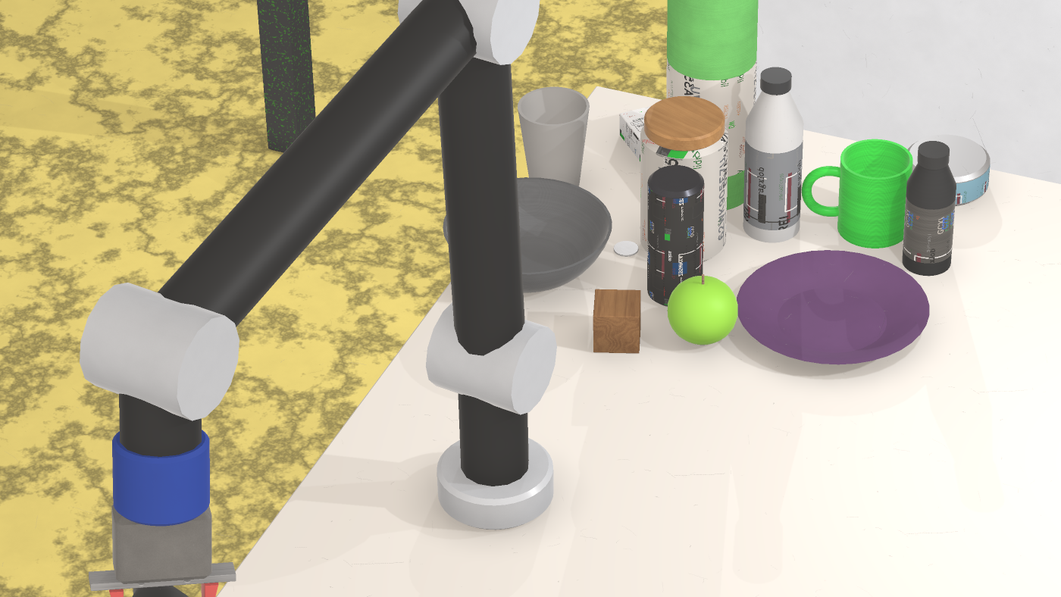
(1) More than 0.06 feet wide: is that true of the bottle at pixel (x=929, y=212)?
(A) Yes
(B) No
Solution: (A) Yes
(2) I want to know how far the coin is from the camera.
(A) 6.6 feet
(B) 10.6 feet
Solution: (B) 10.6 feet
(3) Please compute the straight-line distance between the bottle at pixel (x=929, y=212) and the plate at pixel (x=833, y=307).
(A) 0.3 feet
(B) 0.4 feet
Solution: (B) 0.4 feet
